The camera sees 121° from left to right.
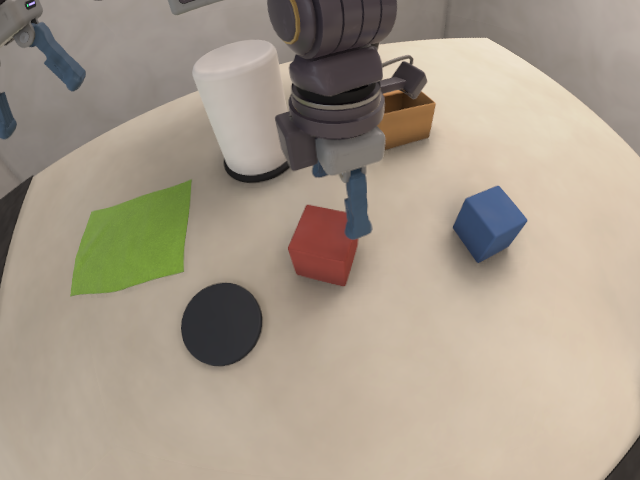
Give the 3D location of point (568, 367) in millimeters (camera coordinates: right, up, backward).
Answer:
(291, -150, -249)

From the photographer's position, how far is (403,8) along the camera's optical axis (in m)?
1.99

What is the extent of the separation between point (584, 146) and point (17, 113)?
122.73 inches

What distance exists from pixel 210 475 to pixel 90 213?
47.4cm

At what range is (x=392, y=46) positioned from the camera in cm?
69.1

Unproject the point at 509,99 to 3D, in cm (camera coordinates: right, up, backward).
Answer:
(42.2, 31.3, -53.3)

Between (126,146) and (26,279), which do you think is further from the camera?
(126,146)

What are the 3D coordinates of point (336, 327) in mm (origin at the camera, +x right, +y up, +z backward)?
(17, -93, -312)

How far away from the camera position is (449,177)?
1.357ft

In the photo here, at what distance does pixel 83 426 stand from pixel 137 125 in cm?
61.8

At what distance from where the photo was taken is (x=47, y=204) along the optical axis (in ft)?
1.58

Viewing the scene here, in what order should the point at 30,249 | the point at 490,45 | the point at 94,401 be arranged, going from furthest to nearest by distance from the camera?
the point at 490,45 → the point at 30,249 → the point at 94,401

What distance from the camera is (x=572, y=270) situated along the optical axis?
1.027 feet

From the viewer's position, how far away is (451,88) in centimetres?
55.5

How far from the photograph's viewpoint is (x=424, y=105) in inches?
15.87

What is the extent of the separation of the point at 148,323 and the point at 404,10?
9.281 ft

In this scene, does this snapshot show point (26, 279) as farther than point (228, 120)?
Yes

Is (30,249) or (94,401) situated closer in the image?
(94,401)

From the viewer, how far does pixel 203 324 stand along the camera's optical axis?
317 millimetres

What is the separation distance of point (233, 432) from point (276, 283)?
0.571ft

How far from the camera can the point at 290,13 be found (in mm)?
124

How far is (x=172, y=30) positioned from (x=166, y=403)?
2242 millimetres

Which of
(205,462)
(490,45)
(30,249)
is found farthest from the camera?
(490,45)
